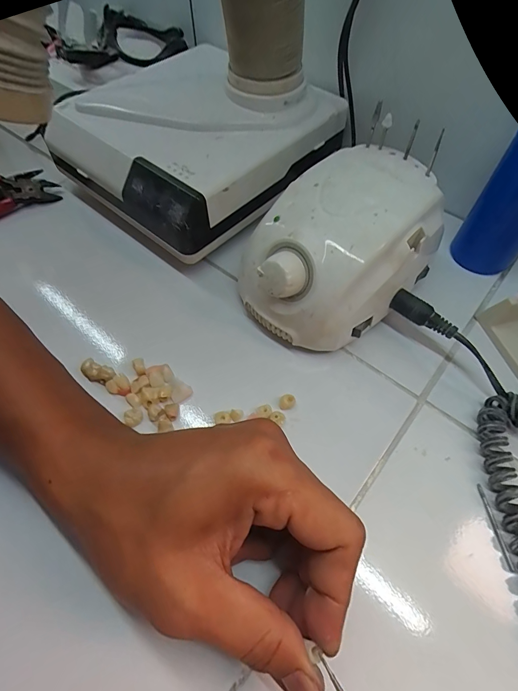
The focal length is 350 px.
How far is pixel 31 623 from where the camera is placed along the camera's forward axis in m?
0.181

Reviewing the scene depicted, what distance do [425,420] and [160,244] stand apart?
0.773 ft

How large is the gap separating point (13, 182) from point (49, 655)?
1.192 ft

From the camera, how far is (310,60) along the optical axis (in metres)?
0.293

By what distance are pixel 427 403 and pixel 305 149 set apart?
9.05 inches

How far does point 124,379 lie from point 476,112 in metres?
0.454

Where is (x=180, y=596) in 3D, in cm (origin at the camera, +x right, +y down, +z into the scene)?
(-2.9, 9.4, 13.2)

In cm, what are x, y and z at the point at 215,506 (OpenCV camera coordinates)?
(-1.7, 6.3, 13.9)

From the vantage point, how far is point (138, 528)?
0.462 feet

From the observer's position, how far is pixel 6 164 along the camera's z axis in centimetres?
41.5

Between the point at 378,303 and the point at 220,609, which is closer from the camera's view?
the point at 220,609

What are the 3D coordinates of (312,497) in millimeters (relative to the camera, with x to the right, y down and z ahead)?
(22, 61, 142)

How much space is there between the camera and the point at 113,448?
17.4 centimetres

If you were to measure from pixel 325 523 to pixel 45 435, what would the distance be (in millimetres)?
133

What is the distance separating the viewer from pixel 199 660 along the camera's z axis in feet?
0.565

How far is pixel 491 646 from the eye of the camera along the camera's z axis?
0.177m

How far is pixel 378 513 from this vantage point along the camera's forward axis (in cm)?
20.8

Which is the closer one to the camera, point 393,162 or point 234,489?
point 234,489

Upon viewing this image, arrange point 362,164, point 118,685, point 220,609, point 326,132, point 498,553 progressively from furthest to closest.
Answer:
point 326,132 → point 362,164 → point 498,553 → point 118,685 → point 220,609

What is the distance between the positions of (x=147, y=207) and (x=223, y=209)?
0.057 metres

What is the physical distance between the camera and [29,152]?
37.2 cm

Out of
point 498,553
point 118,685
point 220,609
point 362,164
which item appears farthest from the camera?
point 362,164

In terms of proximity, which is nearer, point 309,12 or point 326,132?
point 309,12
